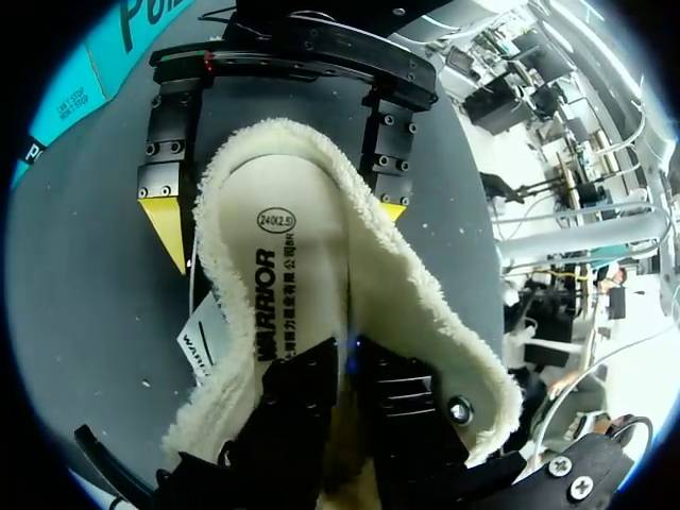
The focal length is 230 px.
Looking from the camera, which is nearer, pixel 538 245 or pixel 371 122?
pixel 371 122

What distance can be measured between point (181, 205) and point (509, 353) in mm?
2068

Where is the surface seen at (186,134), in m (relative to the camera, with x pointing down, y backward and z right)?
(-0.052, -0.063, -0.065)

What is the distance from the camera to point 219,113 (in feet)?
0.359

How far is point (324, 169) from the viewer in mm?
98

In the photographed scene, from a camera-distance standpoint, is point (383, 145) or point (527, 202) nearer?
point (383, 145)

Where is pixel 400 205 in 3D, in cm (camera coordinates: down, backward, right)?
(-2.8, -11.0, 2.8)

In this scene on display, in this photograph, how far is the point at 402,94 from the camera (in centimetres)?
8.0

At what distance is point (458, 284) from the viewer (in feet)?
0.573

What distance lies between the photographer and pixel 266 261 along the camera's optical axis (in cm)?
9.2

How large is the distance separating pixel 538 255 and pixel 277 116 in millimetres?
1036

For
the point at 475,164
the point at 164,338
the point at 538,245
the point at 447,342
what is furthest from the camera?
the point at 538,245

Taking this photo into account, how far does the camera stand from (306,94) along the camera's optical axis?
136 millimetres

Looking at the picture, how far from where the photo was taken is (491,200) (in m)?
0.895

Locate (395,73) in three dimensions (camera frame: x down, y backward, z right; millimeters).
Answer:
(-80, -70, 21)

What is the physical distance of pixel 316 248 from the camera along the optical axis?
0.100 m

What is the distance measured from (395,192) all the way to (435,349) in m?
0.075

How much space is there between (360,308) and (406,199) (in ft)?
0.195

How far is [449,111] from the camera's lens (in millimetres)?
213

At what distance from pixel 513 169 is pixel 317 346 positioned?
268.1 centimetres

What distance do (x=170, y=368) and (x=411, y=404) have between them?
124 mm

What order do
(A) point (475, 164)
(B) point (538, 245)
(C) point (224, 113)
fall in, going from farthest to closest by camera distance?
(B) point (538, 245)
(A) point (475, 164)
(C) point (224, 113)

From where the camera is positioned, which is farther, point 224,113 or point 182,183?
point 224,113
